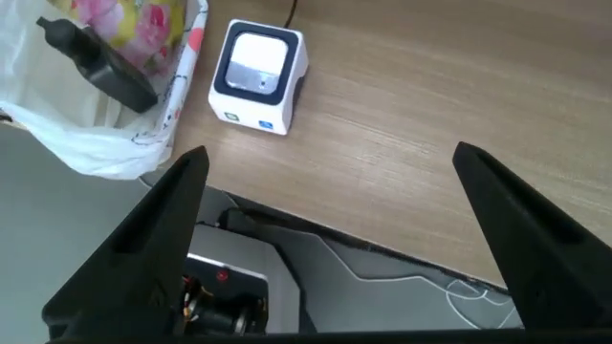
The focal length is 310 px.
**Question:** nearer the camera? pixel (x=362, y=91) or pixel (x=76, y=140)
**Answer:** pixel (x=76, y=140)

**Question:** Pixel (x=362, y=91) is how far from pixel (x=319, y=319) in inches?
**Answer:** ~39.6 in

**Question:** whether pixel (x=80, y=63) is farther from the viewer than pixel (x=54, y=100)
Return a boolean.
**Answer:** false

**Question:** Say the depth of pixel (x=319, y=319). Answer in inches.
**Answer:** ~45.8 in

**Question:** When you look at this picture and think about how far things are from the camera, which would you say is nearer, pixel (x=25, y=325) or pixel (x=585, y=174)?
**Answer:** pixel (x=585, y=174)

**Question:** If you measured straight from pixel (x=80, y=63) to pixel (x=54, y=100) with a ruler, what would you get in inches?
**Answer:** ~3.8 in

